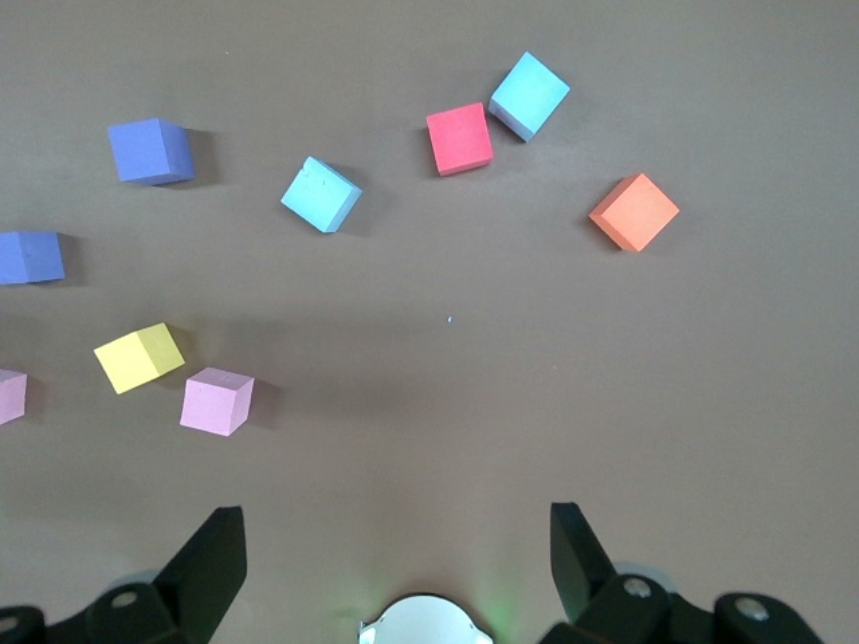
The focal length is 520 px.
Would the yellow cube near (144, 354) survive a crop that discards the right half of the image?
yes
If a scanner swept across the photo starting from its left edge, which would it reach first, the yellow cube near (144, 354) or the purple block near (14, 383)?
the purple block
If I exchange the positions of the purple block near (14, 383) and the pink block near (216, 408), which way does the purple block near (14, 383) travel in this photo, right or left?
right
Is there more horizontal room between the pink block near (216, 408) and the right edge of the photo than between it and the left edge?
yes
